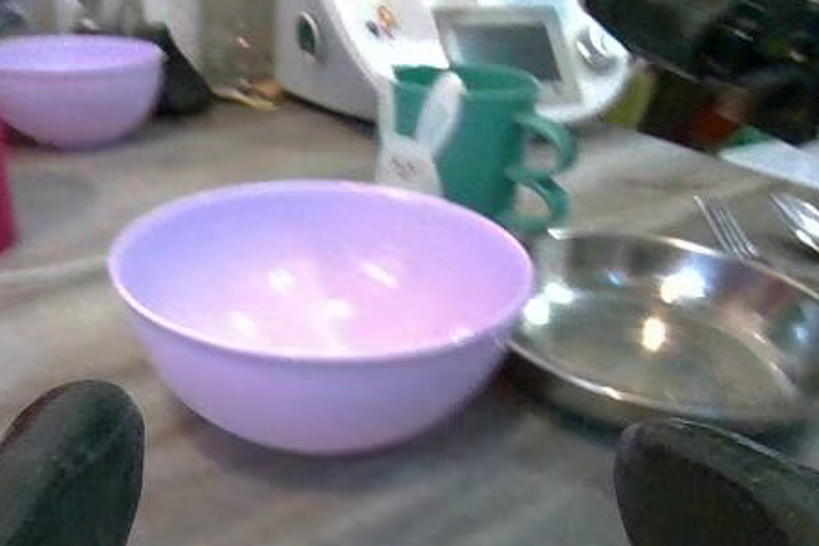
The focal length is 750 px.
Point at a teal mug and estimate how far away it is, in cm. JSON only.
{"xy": [464, 147], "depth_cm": 35.5}
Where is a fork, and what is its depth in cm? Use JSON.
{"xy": [728, 231], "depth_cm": 45.5}
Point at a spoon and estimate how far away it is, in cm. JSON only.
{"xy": [814, 229], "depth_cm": 44.2}
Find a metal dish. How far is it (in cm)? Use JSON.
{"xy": [640, 327], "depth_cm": 33.5}
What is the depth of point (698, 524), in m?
0.08
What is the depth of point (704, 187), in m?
0.53
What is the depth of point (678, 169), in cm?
56.1
